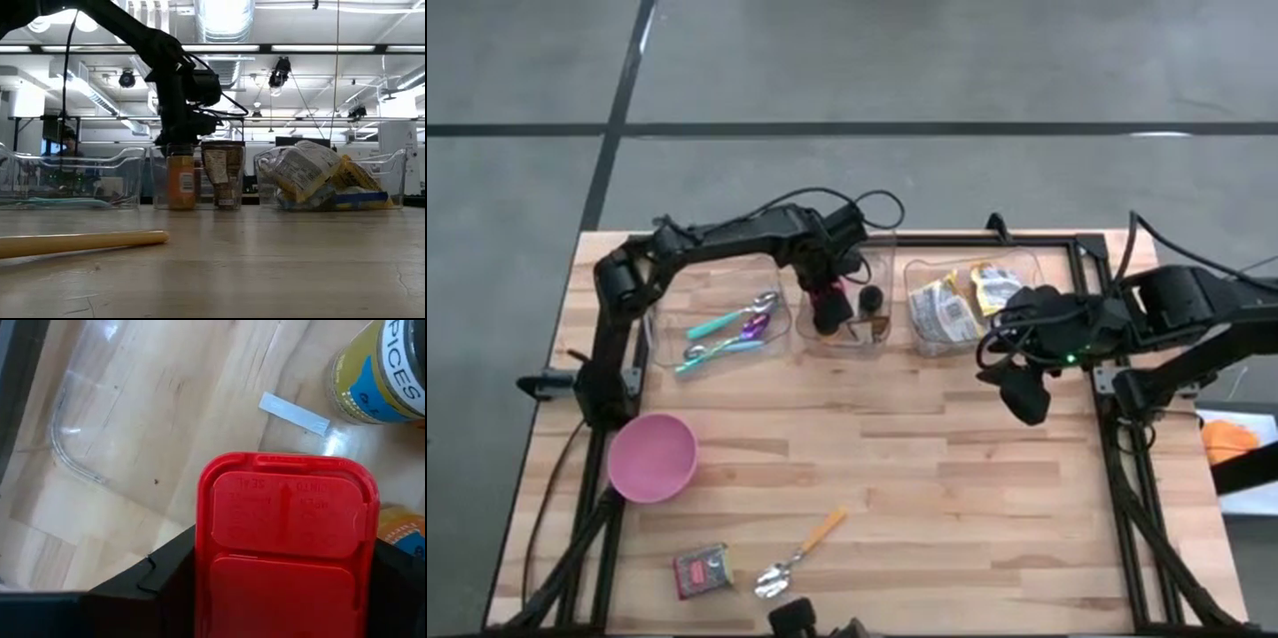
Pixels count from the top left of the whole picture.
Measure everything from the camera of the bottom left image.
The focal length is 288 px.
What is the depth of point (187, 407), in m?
0.16
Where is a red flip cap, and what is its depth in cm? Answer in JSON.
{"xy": [287, 540], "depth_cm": 7.2}
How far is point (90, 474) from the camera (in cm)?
16.4
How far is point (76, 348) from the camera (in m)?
0.15
